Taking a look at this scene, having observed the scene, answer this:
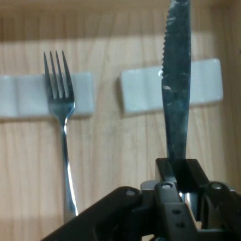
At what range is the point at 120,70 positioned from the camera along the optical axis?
0.35 meters

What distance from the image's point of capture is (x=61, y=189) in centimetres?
34.0

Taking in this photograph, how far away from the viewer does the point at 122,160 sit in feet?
1.12

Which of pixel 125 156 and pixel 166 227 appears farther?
pixel 125 156

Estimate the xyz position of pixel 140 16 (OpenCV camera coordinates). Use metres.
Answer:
(0.022, -0.113, 0.359)

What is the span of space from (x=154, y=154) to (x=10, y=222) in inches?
6.33

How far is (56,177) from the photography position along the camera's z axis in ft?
1.12

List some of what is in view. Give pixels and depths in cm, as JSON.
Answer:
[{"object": "fork", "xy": [60, 112], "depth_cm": 33.2}]

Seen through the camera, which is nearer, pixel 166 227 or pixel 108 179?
pixel 166 227

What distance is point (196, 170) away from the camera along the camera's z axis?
159 mm

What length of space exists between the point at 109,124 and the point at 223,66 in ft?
0.45

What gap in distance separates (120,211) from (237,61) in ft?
0.90

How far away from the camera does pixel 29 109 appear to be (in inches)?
13.23

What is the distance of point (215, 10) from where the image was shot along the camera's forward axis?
0.36m

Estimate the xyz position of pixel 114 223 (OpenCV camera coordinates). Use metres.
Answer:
(-0.002, 0.037, 0.120)

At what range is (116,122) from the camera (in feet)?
1.14

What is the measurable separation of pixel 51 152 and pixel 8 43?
0.411 ft

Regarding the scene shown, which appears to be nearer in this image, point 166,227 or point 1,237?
point 166,227
